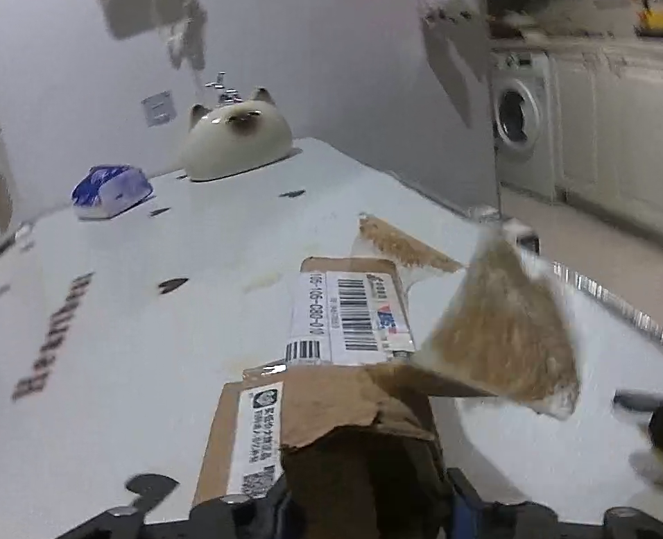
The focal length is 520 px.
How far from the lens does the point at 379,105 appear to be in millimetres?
992

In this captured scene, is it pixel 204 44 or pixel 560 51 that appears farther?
pixel 560 51

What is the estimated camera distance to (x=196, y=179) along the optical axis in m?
0.779

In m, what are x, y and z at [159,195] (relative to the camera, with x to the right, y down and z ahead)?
(-0.258, -0.116, 0.749)

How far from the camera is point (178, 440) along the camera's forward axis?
0.222 metres

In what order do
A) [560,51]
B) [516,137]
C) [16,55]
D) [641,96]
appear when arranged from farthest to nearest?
[516,137], [560,51], [641,96], [16,55]

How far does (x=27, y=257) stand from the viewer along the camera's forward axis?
0.639 m

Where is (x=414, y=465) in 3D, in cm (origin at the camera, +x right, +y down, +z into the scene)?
(2.1, 4.9, 12.2)

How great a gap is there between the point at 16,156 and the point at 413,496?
1.004 m

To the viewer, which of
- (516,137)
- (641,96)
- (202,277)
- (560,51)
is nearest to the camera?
(202,277)

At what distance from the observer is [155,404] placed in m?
0.252

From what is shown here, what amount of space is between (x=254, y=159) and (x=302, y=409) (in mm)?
679

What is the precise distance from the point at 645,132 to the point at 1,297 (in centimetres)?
218.0

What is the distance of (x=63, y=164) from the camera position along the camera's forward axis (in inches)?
34.84

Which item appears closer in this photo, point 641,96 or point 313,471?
point 313,471

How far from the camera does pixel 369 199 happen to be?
0.511 meters

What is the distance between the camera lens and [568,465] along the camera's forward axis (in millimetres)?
163

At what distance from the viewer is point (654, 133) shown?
1754 millimetres

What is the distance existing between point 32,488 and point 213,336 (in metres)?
0.141

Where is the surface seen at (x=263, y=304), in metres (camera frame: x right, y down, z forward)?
(-0.044, 0.022, 0.336)

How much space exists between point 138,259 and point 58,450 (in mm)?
283

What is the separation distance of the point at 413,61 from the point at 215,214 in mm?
600

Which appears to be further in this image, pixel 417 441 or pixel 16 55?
pixel 16 55
